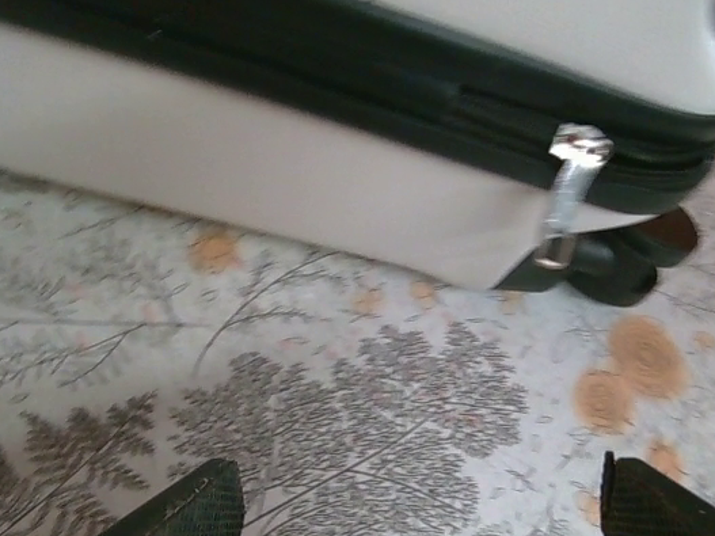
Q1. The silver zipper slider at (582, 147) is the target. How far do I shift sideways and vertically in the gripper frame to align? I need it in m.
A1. Move the gripper 0.046 m right and 0.045 m up.

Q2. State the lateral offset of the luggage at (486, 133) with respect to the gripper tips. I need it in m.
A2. Close to 0.019 m right.

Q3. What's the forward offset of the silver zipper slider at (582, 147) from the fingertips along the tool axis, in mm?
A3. Close to 85 mm.

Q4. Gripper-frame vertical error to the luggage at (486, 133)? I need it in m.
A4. The TCP, moving up or down in the gripper's frame to center on the luggage at (486, 133), needs to go 0.048 m up.

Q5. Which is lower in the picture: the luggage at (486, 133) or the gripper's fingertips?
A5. In the picture, the gripper's fingertips appear lower than the luggage at (486, 133).

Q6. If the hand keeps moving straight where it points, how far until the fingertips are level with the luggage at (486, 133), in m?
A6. The luggage at (486, 133): 0.090 m.

